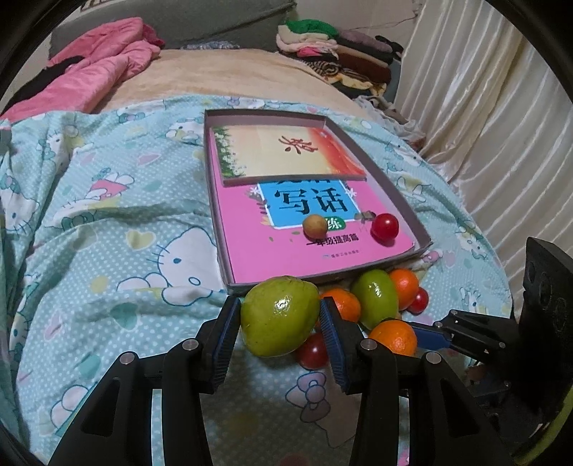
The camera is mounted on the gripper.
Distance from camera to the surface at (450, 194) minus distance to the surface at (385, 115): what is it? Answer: -76 centimetres
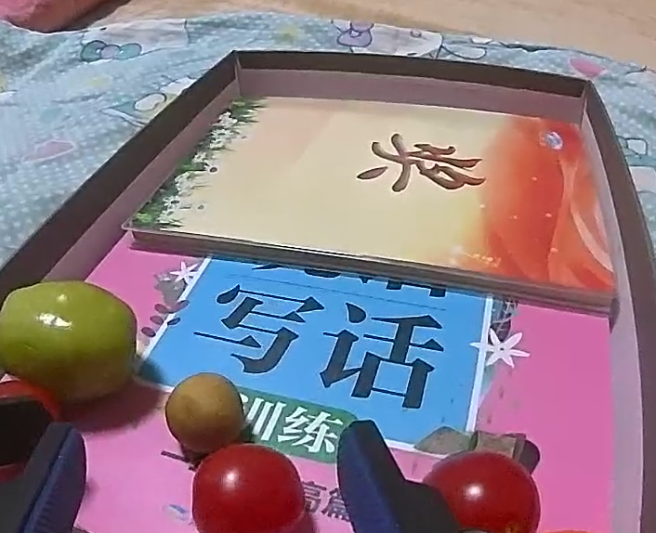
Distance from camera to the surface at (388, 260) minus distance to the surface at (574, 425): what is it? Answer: 5 centimetres
